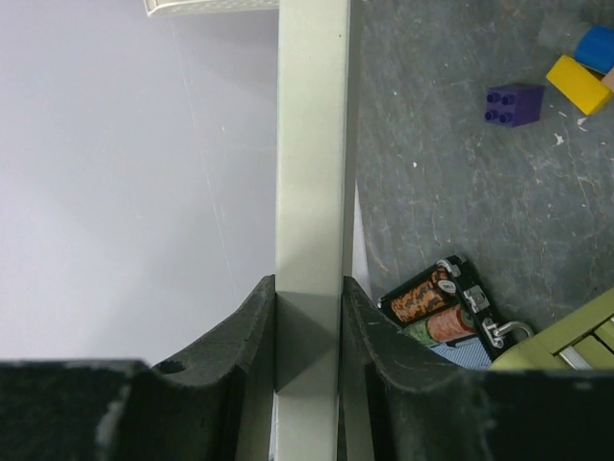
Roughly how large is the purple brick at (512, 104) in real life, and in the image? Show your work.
Physical span ≈ 4.9 cm
Edge pixels: (487, 103), (540, 107)
Span in the image = sqrt((540 - 487)^2 + (107 - 103)^2) = 53 px
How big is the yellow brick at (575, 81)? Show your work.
Physical span ≈ 5.1 cm
Edge pixels: (555, 63), (602, 105)
Span in the image = sqrt((602 - 555)^2 + (105 - 63)^2) = 63 px
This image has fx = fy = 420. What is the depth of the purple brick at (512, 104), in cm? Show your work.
Depth = focal length * physical span / span in the image = 420 * 4.9 / 53 = 38.8 cm
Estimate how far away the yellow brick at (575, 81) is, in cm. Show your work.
Depth = focal length * physical span / span in the image = 420 * 5.1 / 63 = 34.0 cm
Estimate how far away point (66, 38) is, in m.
0.51
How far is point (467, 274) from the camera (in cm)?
50.4
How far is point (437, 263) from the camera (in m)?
0.52
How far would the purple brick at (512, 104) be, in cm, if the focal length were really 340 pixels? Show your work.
Depth = focal length * physical span / span in the image = 340 * 4.9 / 53 = 31.4 cm
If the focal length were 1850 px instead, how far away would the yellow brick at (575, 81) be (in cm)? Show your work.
Depth = focal length * physical span / span in the image = 1850 * 5.1 / 63 = 149.8 cm
